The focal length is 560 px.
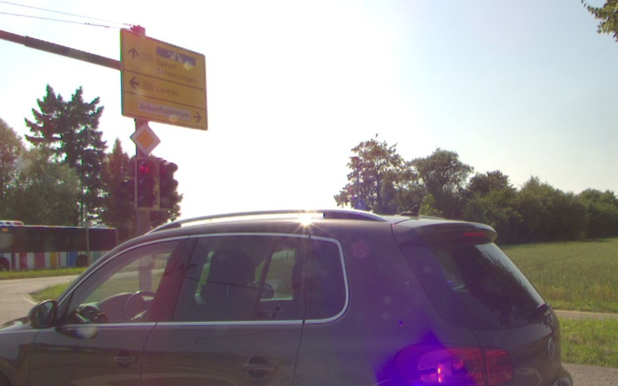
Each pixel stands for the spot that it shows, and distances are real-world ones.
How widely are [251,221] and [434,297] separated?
1.25 meters

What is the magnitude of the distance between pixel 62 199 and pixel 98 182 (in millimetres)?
14167

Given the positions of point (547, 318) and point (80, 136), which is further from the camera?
point (80, 136)

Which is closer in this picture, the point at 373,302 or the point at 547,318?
the point at 373,302

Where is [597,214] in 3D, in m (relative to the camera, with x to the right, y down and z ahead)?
(39.00, 2.71, 72.24)

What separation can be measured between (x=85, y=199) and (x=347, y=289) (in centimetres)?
6224

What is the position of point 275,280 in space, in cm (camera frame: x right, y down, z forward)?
(-15, 40, 266)

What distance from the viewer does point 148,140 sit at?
14.7 metres

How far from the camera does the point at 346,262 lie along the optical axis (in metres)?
2.47

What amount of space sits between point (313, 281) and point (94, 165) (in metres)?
65.1

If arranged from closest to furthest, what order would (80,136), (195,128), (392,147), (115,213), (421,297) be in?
(421,297) < (195,128) < (115,213) < (80,136) < (392,147)

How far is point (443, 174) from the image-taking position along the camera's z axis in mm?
48033

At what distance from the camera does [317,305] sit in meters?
2.56

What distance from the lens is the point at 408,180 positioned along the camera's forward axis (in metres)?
50.4

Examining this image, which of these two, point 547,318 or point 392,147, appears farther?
point 392,147

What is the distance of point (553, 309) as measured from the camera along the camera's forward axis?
2.66 m

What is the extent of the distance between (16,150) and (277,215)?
50970 millimetres

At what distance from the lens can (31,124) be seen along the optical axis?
64.5 metres

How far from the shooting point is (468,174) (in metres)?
49.7

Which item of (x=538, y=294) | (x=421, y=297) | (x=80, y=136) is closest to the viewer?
(x=421, y=297)

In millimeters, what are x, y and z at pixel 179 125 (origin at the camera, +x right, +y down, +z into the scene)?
(-3320, -1653, 15418)

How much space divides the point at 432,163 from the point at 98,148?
3825 cm

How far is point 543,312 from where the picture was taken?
2477 mm
